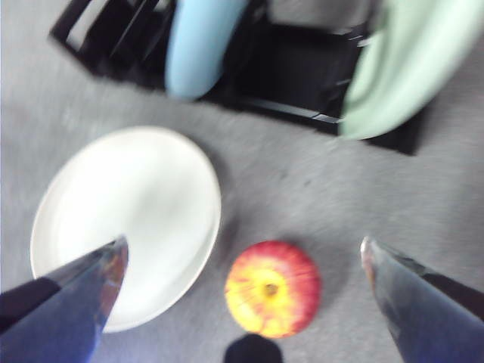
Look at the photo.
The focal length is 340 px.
For the TCP to aim directly at the apple, the required in-plane correction is 18 mm right and 85 mm down.
The approach-axis offset between the TCP and the plate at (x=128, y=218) is 199 mm.
Looking down the gripper's axis, the fingertips are behind the apple by 80 mm.
Seen from the wrist camera, the plate is offset from the fingertips by 123 mm left.
